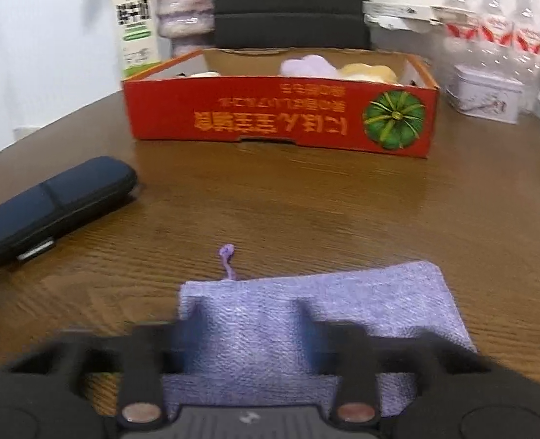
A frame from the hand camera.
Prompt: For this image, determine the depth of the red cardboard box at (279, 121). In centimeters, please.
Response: About 34.4 cm.

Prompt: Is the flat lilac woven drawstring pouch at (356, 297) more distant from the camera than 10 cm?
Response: Yes.

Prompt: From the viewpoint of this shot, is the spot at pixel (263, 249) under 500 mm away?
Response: Yes.

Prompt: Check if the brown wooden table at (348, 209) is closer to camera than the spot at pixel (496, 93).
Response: Yes.

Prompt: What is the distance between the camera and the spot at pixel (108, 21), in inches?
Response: About 29.1 in.

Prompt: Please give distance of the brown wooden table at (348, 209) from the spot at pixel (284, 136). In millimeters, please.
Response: About 126 mm.

